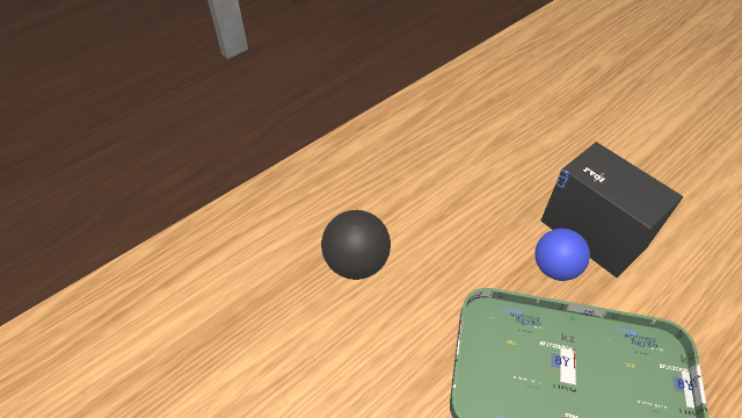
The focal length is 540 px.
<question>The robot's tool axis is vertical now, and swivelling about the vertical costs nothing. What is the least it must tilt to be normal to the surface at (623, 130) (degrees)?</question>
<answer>0°</answer>
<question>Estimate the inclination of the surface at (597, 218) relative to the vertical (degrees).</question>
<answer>0°</answer>
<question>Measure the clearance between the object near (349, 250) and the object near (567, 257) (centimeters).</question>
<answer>11.9 centimeters</answer>
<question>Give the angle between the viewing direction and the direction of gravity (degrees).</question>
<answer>38°</answer>
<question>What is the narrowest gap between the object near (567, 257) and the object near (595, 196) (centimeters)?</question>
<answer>0.9 centimeters</answer>
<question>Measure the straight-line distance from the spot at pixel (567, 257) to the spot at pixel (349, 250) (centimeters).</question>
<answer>17.0 centimeters</answer>
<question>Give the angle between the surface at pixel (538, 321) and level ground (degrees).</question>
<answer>0°</answer>
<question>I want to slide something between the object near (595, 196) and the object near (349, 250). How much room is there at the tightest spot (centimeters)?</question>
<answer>14.3 centimeters</answer>
